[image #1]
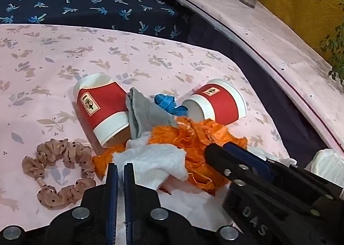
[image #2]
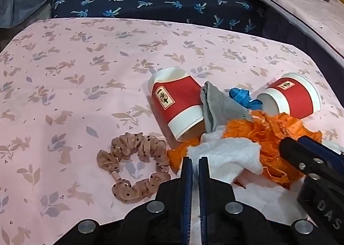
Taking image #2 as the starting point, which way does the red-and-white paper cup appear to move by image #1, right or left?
left
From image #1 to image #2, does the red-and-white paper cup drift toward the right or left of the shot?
right
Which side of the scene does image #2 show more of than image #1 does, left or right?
left
